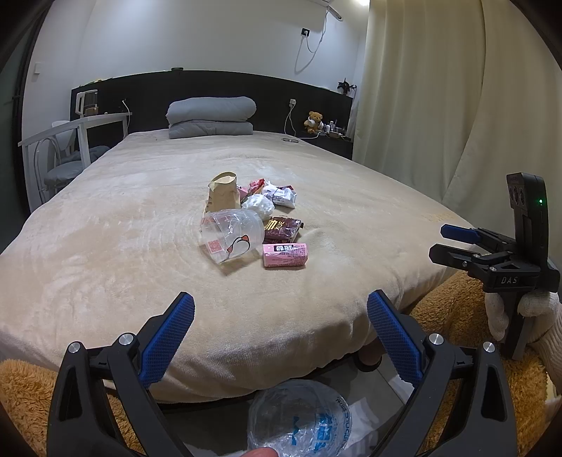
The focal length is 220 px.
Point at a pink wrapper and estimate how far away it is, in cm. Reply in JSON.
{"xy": [287, 254], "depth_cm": 30.7}
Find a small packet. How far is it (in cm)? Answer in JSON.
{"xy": [283, 195], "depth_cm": 41.5}
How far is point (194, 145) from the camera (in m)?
1.002
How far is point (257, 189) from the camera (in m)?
0.421
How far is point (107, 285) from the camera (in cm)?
20.7
